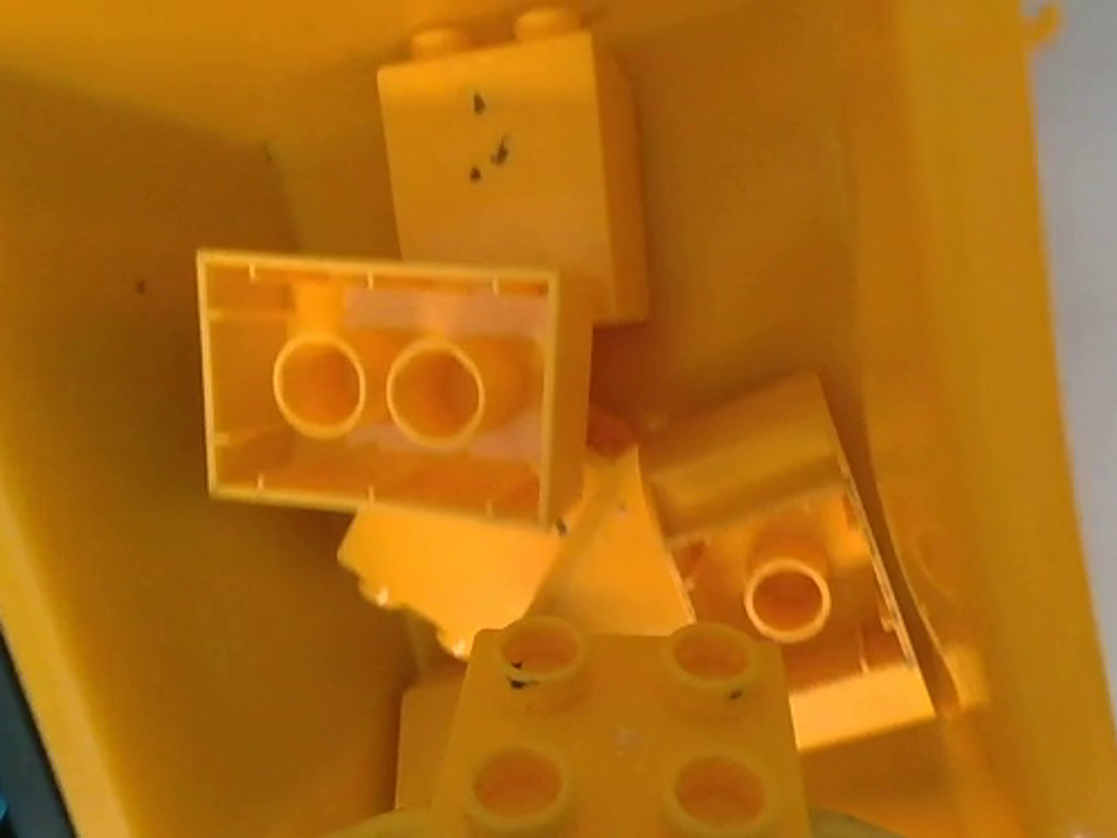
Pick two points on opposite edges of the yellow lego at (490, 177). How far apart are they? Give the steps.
Real size ~ 3.8 cm
Edge pixels: (391, 190), (636, 159)
Size in the image = sqrt((636 - 391)**2 + (190 - 159)**2) = 247 px
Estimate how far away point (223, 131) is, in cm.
14.4
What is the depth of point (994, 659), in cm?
8.5
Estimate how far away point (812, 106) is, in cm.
14.1
